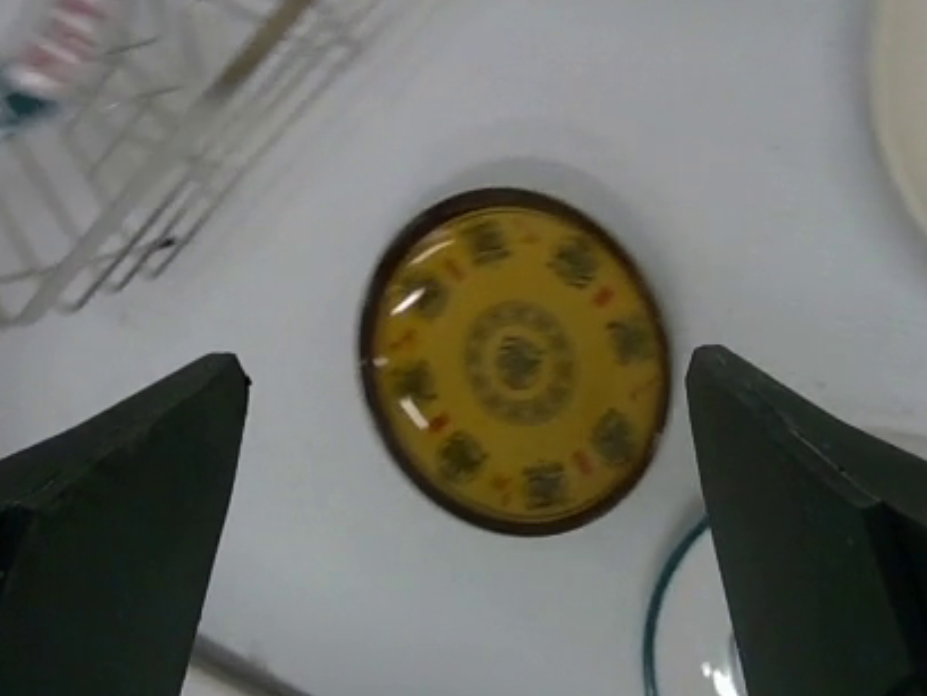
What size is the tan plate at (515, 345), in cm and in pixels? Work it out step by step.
Actual span: about 14.8 cm
Opposite edges: (515, 191), (515, 533)
Apparent span = 533 - 191 = 342 px
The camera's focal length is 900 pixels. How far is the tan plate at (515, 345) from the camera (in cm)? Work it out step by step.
Depth = focal length * actual span / apparent span = 900 * 14.8 / 342 = 38.9 cm
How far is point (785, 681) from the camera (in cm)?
10.0
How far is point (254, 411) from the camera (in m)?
0.471
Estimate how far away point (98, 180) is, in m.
0.498
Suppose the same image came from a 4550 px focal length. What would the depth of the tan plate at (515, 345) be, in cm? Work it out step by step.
Depth = focal length * actual span / apparent span = 4550 * 14.8 / 342 = 196.9 cm
